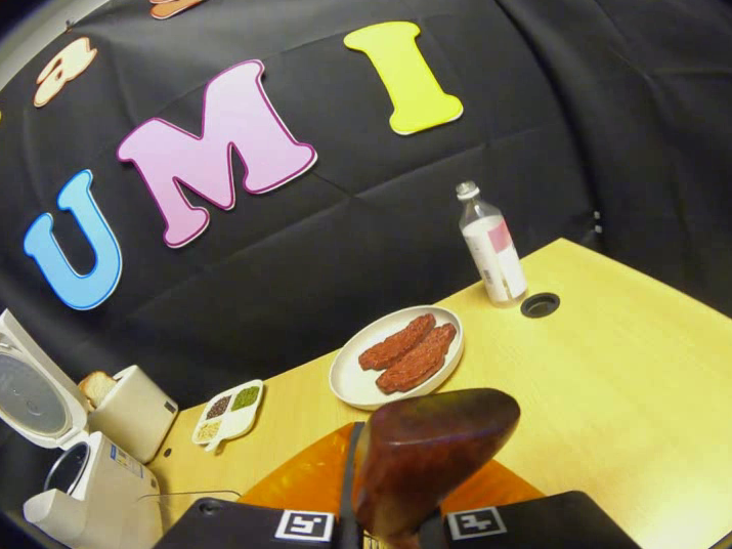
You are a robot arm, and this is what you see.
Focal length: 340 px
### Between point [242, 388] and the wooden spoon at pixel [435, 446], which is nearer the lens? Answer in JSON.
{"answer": "wooden spoon at pixel [435, 446]"}

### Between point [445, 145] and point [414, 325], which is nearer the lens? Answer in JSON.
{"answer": "point [414, 325]"}

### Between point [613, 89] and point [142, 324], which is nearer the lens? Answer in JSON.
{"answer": "point [613, 89]"}

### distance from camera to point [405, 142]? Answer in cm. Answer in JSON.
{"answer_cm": 58.2}

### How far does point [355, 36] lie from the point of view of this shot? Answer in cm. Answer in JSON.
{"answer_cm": 50.3}

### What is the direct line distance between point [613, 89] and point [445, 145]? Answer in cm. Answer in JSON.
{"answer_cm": 40.5}

